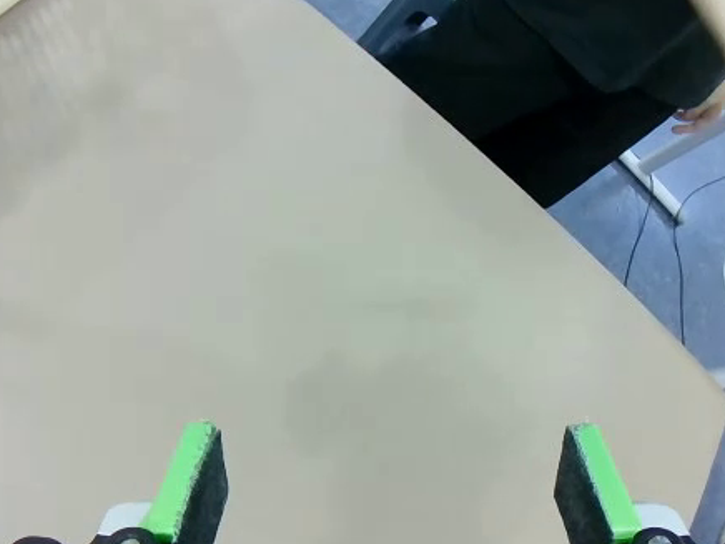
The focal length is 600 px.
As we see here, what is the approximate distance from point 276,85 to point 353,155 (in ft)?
0.294

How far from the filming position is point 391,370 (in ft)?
1.525

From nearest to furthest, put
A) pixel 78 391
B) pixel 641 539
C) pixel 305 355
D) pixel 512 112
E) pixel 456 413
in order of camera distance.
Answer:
1. pixel 641 539
2. pixel 78 391
3. pixel 305 355
4. pixel 456 413
5. pixel 512 112

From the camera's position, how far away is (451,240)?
20.35 inches

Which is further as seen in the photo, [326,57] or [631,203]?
[631,203]

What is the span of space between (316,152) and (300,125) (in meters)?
0.027

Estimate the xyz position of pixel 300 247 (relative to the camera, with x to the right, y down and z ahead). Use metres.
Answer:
(-0.048, -0.019, 0.466)

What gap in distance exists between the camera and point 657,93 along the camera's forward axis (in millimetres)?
652

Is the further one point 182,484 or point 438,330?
point 438,330

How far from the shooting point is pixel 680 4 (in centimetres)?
51.6

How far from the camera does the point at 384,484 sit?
43.7 cm

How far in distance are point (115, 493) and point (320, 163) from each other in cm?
29.9

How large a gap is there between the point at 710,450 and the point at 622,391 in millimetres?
156

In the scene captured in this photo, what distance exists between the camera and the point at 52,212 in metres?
0.404

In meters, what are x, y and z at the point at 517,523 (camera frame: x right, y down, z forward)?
(0.128, 0.211, 0.467)

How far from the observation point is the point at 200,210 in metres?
0.445

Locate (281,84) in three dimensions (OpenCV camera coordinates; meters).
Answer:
(-0.070, -0.161, 0.500)

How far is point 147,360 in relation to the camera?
1.320ft

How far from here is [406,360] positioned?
1.548 feet

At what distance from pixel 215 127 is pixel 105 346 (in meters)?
0.191

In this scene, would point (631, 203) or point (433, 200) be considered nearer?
point (433, 200)

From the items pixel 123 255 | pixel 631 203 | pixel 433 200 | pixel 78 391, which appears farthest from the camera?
pixel 631 203

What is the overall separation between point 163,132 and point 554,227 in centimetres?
36.8
